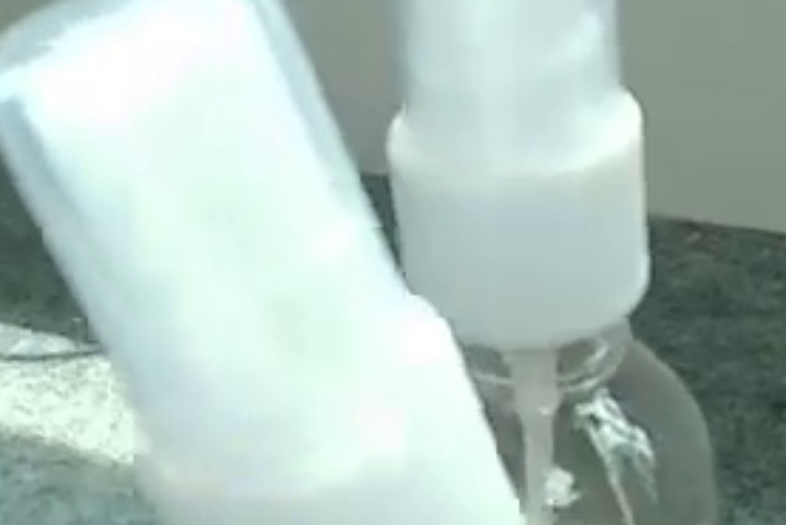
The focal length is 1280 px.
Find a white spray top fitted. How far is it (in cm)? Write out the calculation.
Pixel: (517, 123)
Edges: (405, 79), (617, 66)
Apparent size = sqrt((617 - 405)^2 + (79 - 66)^2) = 212 px
Real size: about 1.8 cm
Distance from the camera = focal length * real size / apparent size = 1280 * 1.8 / 212 = 10.9 cm
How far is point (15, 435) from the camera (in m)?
0.282
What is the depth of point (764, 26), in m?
0.297
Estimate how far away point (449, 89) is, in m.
0.100
